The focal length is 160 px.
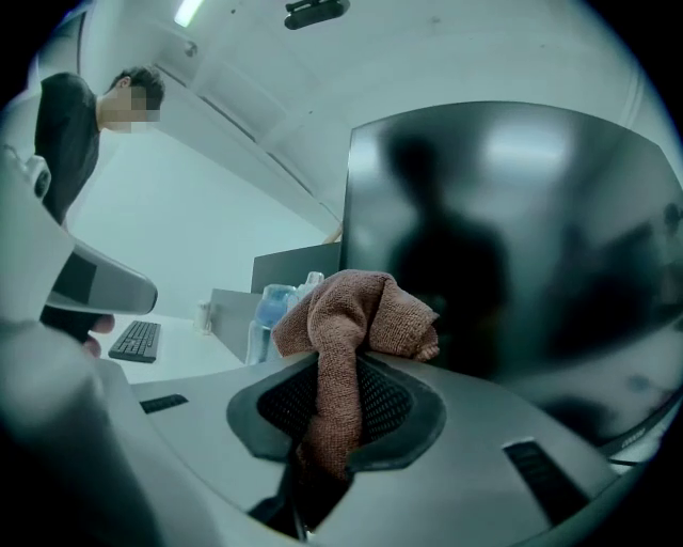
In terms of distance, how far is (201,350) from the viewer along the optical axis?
456mm

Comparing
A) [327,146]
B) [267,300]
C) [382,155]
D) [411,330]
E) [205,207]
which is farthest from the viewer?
[327,146]

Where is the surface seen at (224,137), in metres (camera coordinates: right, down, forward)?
(-1.730, -1.974, 1.669)

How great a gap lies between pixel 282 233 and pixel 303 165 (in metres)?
1.465

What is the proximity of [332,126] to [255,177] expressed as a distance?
4.599ft

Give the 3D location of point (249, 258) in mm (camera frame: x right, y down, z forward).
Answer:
(-1162, -152, 1878)

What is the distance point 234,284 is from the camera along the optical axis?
5.499ft

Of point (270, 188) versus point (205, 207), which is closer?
point (205, 207)

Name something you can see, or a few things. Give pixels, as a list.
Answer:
- monitor (512, 246)

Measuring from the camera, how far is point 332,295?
9.5 cm

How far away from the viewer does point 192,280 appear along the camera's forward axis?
50.12 inches

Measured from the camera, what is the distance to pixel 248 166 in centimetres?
201.5

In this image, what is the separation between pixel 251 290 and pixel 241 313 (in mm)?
309

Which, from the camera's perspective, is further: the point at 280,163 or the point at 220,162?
the point at 280,163

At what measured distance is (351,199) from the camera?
156mm

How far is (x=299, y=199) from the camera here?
9.578ft

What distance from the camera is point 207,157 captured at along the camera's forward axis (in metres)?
1.451

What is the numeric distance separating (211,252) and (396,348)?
79.69 inches
